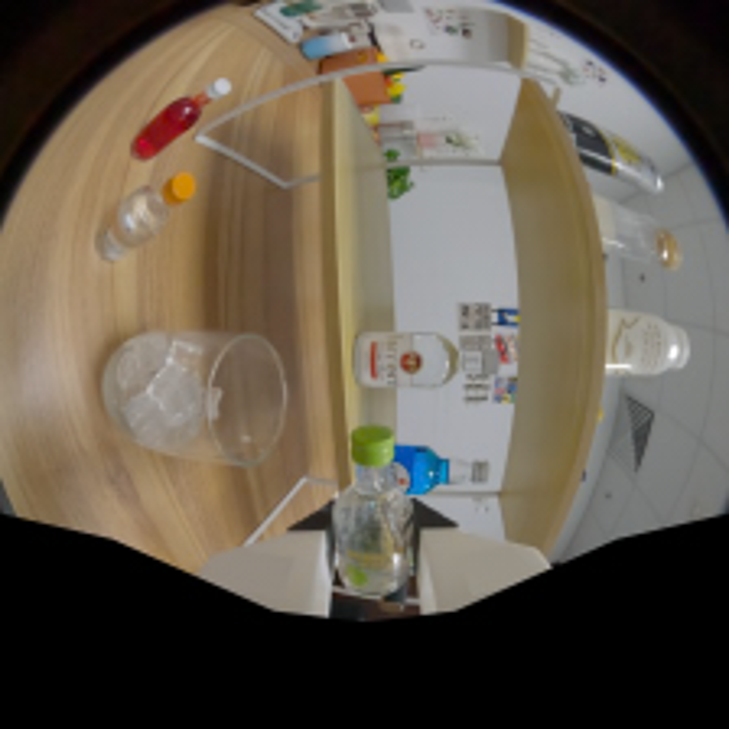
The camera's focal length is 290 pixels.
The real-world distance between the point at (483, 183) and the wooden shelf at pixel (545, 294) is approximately 198 cm.
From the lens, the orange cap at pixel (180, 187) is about 10 cm away.
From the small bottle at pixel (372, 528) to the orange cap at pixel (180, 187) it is 19 cm.
